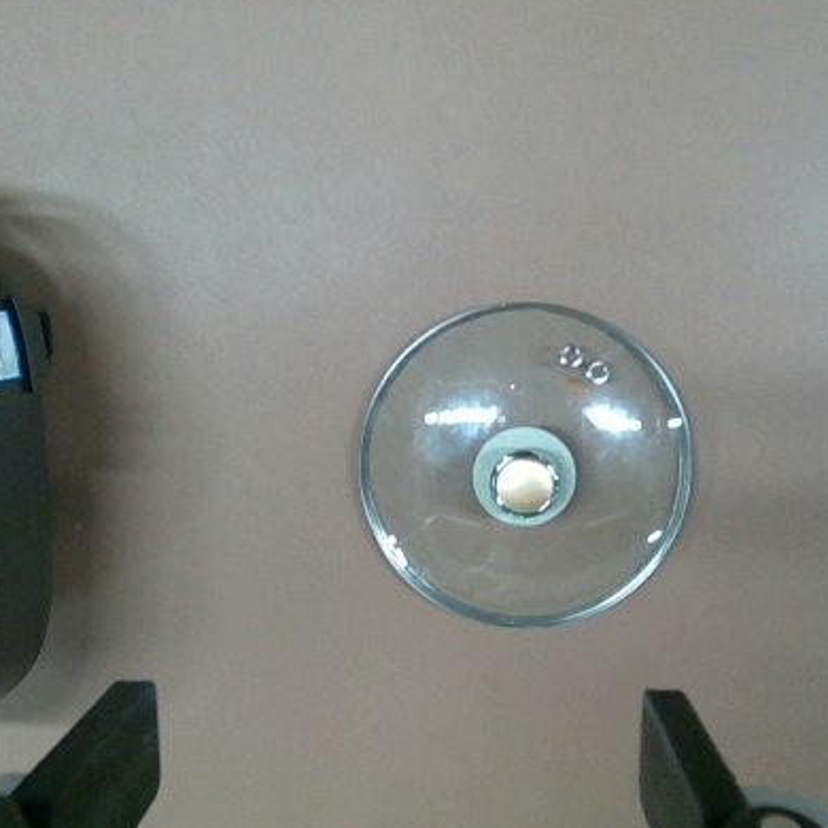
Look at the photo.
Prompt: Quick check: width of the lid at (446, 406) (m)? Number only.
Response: 0.245

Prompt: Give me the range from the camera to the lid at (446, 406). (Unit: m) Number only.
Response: 0.602

